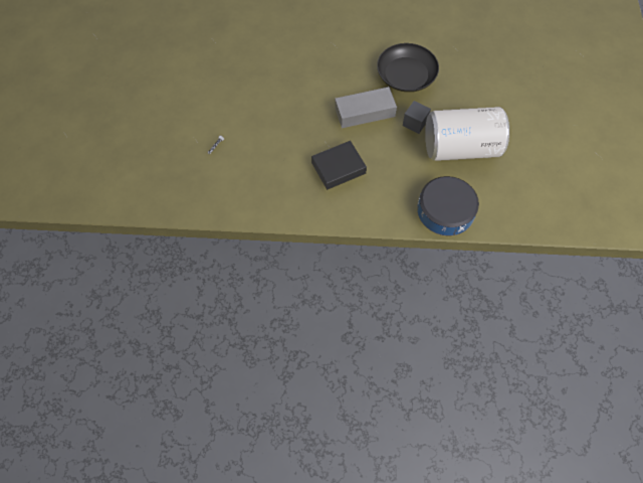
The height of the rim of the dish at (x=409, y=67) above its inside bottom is 1.7 centimeters.
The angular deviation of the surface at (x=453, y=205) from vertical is 90°.
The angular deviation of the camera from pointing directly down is 26°.
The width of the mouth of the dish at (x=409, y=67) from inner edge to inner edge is 10.1 centimeters.
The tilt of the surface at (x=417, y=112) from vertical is 89°.
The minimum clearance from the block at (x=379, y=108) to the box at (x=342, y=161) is 4.0 centimeters.
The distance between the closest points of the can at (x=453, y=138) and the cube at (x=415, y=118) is 0.5 centimeters.
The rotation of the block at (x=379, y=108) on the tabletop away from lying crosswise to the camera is 14°.
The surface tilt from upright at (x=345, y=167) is 90°.
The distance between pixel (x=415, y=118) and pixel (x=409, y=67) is 13.2 centimeters.
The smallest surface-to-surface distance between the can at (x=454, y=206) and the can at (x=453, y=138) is 3.2 centimeters.
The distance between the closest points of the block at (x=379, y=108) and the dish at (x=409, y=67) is 0.9 centimeters.
